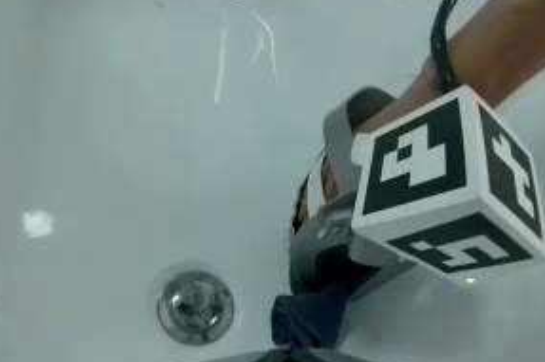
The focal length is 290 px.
Q1. To pick up the round metal drain, how wide is it across? Use cm. A rough figure will do.
A1. around 7 centimeters

